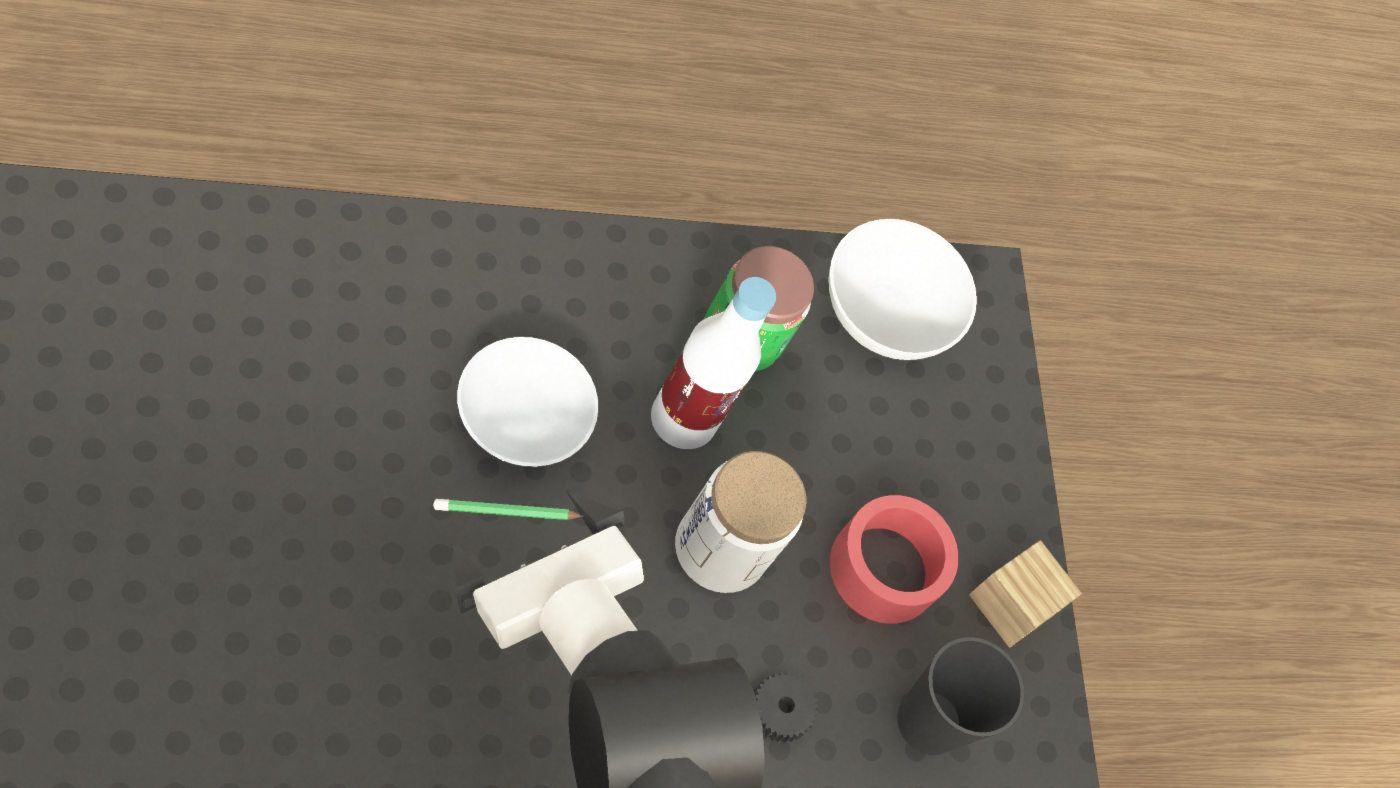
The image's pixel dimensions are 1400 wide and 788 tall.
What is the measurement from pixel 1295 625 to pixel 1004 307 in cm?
92.4

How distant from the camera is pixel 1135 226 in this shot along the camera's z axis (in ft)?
8.786

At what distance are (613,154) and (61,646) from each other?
49.26 inches

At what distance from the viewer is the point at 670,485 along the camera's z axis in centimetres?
161.2

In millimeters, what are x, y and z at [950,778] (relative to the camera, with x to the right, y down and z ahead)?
(209, 320, 1562)

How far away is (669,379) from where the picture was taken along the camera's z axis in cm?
157.7

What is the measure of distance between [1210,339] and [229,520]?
157.8 centimetres

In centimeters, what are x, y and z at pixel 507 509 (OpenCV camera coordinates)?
(-14.8, 8.9, 143.8)

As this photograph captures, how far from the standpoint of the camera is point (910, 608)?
157.5 centimetres

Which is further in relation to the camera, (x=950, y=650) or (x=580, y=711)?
(x=950, y=650)

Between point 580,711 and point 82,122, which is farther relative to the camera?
point 82,122

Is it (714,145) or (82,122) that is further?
(714,145)

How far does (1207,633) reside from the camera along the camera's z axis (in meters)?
2.421

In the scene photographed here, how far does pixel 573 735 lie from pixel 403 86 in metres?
1.369

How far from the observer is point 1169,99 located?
2.798 m

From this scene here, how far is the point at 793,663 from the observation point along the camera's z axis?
61.81 inches

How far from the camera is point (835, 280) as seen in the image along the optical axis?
1715mm

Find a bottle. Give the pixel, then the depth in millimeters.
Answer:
(713, 368), 1503 millimeters
